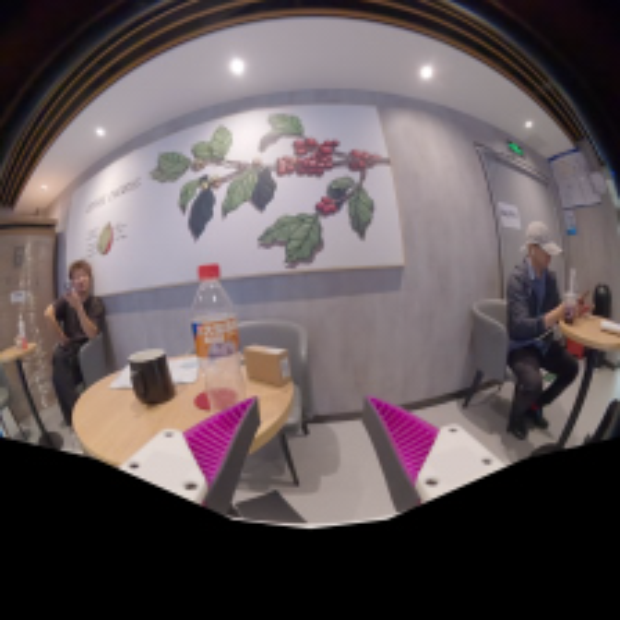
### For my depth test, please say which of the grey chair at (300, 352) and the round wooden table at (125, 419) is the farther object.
grey chair

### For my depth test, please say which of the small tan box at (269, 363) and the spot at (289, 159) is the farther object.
spot at (289, 159)

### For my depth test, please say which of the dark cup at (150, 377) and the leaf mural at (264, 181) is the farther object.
leaf mural

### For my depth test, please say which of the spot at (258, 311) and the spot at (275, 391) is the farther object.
spot at (258, 311)

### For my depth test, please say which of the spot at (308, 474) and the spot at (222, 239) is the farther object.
spot at (222, 239)

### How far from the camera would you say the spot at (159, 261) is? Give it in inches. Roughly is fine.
55

